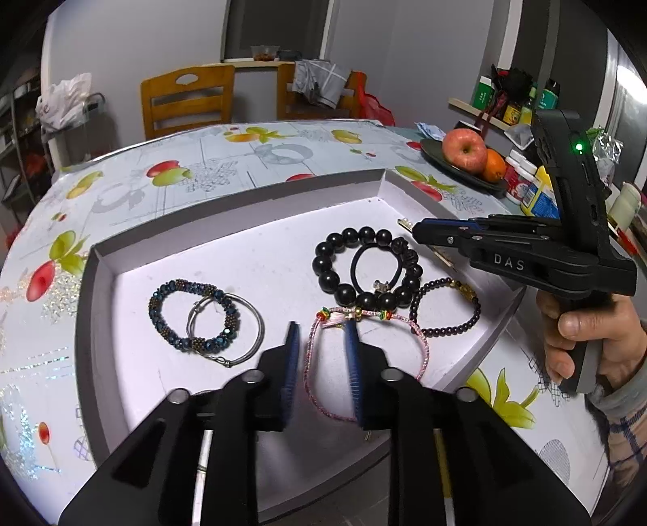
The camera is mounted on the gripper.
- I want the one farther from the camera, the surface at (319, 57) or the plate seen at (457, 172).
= surface at (319, 57)
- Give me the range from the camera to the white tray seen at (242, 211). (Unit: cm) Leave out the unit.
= 19.4
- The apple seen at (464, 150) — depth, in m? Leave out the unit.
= 0.349
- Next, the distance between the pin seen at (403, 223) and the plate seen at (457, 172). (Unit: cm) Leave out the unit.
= 25.4
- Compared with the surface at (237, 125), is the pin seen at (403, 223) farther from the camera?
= no
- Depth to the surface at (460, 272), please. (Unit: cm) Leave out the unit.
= 20.9
